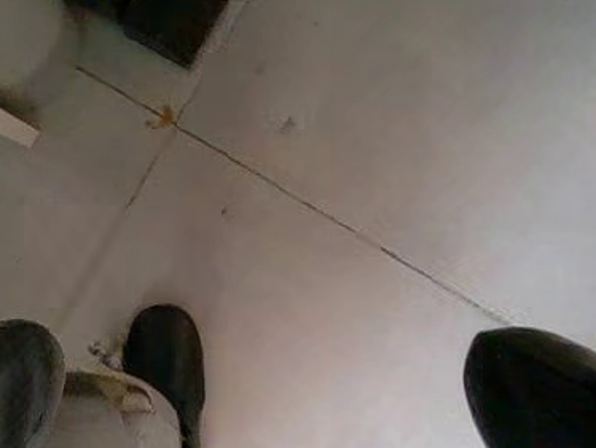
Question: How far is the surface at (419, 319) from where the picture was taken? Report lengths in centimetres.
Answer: The range from the camera to the surface at (419, 319) is 62.9 cm.

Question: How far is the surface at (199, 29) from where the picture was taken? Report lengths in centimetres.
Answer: The range from the camera to the surface at (199, 29) is 60.5 cm.

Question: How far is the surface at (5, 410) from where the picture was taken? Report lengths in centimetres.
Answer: The range from the camera to the surface at (5, 410) is 7.8 cm.

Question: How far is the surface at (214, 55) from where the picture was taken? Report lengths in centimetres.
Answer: The range from the camera to the surface at (214, 55) is 61.5 cm.

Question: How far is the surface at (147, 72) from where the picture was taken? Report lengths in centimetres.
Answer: The range from the camera to the surface at (147, 72) is 61.0 cm.

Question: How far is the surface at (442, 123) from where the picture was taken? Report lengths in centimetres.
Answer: The range from the camera to the surface at (442, 123) is 63.0 cm.

